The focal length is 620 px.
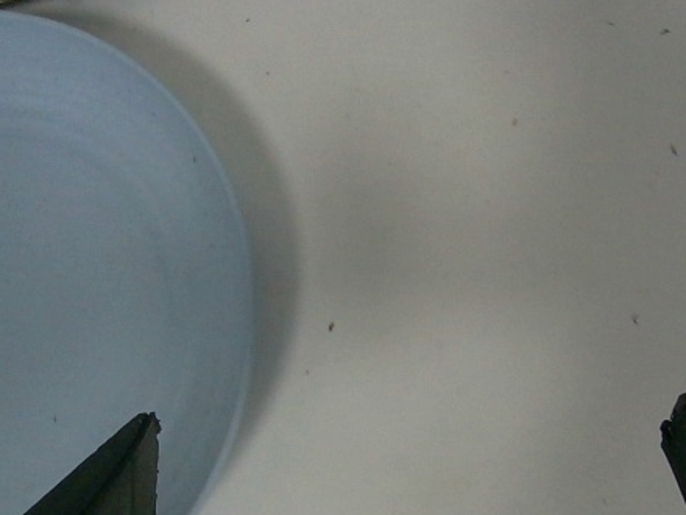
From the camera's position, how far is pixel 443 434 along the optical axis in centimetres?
21.4

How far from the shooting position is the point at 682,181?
22.7 cm

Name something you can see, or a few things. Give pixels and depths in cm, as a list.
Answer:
- light blue plate (8, 301): 23.0 cm

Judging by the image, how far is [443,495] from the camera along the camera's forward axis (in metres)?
0.210

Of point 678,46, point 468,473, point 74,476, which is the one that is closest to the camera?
point 74,476

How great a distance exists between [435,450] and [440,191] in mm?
93

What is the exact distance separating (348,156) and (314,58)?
0.139 ft

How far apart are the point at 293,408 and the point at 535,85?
150 mm

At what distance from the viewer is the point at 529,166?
231 millimetres

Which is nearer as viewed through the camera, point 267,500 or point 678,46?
point 267,500

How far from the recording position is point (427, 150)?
0.769 ft

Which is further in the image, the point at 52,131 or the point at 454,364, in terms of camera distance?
the point at 52,131

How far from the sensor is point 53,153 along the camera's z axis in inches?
9.40

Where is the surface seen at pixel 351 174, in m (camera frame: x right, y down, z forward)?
(0.003, -0.031, 0.234)

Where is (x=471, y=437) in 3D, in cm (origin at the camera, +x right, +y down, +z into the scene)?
(4.5, 6.2, 21.3)

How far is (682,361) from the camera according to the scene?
8.46 inches

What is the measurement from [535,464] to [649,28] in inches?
6.63

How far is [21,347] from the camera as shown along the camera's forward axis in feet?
0.742
